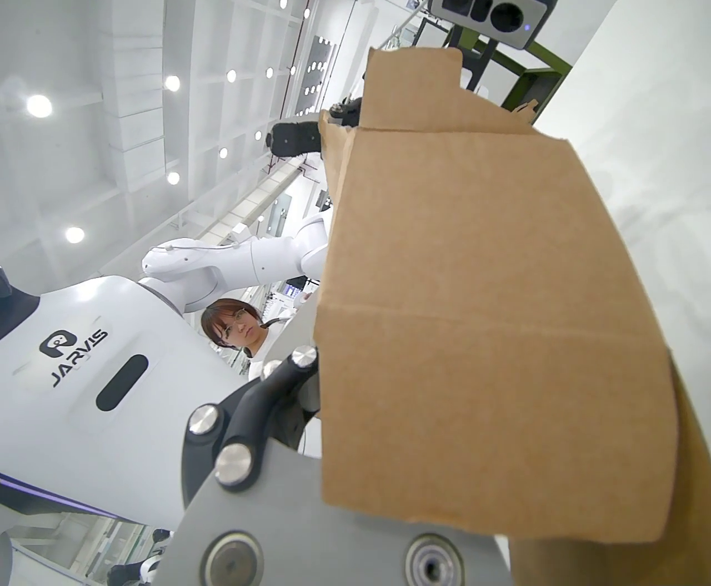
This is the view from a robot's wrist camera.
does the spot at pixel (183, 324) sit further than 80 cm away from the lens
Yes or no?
No.

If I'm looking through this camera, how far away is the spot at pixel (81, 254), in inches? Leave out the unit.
143

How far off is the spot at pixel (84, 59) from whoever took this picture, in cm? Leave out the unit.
286

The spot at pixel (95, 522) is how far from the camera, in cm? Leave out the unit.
372

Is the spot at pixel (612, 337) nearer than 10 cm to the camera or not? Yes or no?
Yes.

